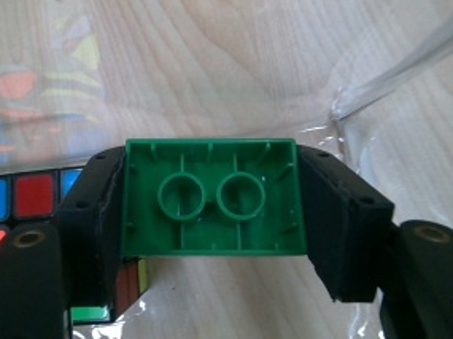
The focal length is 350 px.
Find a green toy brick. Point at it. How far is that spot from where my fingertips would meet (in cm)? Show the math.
Where the fingertips would meet: at (207, 168), depth ≈ 11.2 cm
Green toy brick: at (210, 196), depth ≈ 9.8 cm
Ahead = object depth - fingertip depth = 9.8 - 11.2 = -1.4 cm
Right of the fingertips ≈ 0.0 cm
Down from the fingertips ≈ 0.7 cm
Straight-line distance = sqrt(ahead^2 + right^2 + down^2) = sqrt((-1.4)^2 + 0.0^2 + 0.7^2) = 1.6 cm
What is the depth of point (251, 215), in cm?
9.0
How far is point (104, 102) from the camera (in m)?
0.192
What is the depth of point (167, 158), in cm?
10.6
